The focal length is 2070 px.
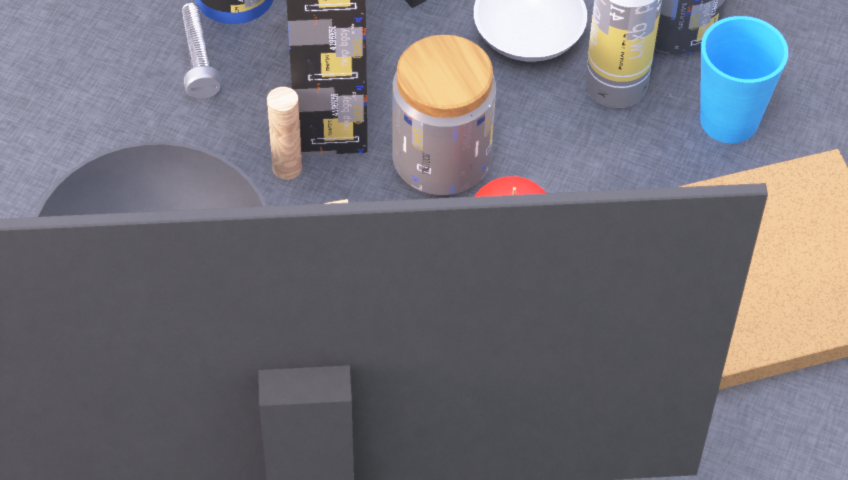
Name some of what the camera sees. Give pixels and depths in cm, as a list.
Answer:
- cup (739,59): 169.3 cm
- bowl (530,26): 176.8 cm

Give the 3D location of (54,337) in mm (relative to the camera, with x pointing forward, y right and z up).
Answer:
(1203, -215, -57)

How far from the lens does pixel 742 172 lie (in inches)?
65.39

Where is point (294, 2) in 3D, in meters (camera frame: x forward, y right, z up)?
(1.536, -0.096, 0.176)

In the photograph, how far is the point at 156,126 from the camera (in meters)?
1.71

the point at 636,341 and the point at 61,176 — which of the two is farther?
the point at 61,176

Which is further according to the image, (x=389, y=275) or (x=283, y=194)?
(x=283, y=194)

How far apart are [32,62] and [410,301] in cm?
66.0

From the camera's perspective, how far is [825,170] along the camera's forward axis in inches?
65.48

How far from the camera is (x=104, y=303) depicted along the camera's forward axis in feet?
3.86

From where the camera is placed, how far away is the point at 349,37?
5.159 ft

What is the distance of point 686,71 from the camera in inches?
68.79

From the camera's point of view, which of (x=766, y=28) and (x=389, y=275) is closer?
(x=389, y=275)

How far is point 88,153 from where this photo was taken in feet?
5.54

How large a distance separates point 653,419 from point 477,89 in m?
0.36

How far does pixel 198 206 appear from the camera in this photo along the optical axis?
1.64 metres

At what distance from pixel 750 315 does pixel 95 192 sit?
518 millimetres

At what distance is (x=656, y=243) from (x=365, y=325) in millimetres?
179
